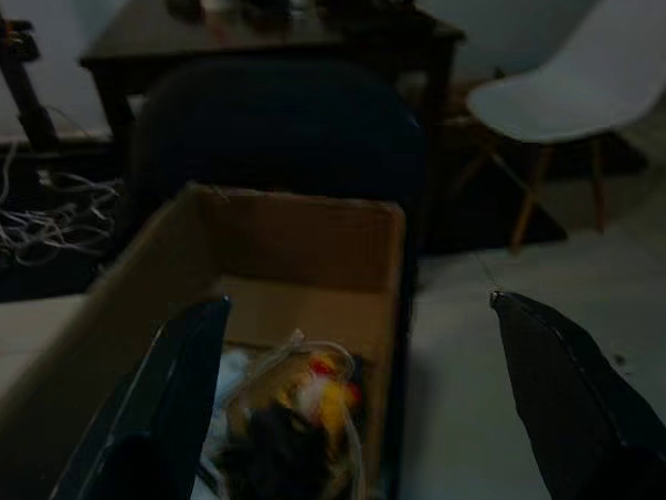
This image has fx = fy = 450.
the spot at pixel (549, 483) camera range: 0.083 metres
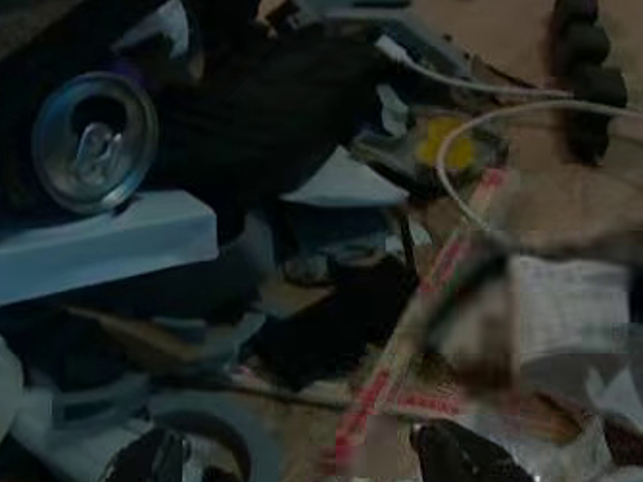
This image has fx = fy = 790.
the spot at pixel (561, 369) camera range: 0.285 metres
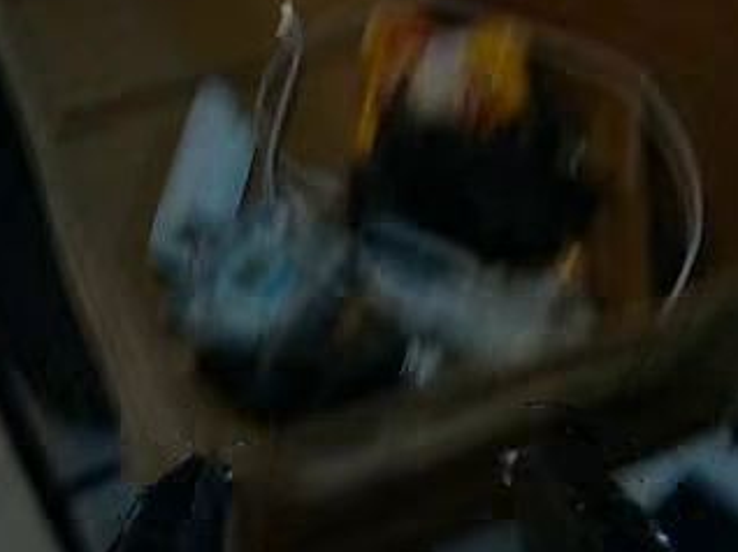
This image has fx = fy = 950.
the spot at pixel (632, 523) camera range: 0.089 metres
